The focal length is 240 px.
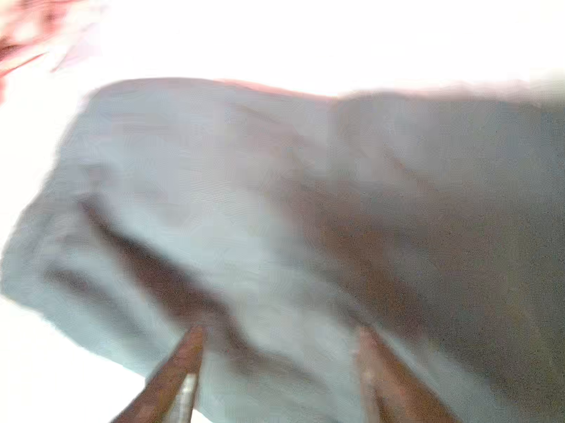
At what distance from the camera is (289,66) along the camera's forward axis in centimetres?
24.0

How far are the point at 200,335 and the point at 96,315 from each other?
119 mm

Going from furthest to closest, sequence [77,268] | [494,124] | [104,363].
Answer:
[104,363], [494,124], [77,268]

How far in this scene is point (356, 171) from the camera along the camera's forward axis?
0.202 metres

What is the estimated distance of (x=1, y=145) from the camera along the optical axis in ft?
1.027

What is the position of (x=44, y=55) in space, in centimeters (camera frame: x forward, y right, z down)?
(31.5, -33.0, -20.3)

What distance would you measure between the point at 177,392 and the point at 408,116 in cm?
23.0

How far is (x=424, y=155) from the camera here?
0.195 meters

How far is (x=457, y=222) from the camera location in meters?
0.181

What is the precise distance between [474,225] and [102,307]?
0.885 ft

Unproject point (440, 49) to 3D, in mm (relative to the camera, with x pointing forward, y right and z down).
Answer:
(212, 141, -136)

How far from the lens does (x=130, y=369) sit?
0.160m

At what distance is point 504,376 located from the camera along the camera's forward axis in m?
0.158

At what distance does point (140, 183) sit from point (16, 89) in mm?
335

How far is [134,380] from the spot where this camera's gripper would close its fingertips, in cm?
18.9

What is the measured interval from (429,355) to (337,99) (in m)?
0.203

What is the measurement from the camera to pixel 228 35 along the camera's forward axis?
267 mm

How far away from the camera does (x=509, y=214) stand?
17.5cm

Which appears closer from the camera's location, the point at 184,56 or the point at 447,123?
the point at 447,123

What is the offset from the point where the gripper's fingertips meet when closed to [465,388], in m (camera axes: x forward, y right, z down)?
(0.065, 0.122, 0.060)

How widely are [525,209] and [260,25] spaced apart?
0.951 feet

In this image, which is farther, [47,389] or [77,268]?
[47,389]

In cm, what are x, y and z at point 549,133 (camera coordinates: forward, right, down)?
(18.0, 19.8, -5.5)

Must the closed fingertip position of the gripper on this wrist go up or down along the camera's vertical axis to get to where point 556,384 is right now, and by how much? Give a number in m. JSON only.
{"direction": "down", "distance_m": 0.051}

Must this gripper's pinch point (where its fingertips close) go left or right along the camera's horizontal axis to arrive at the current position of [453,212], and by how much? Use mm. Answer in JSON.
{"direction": "right", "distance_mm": 132}

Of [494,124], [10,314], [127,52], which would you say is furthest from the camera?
[127,52]
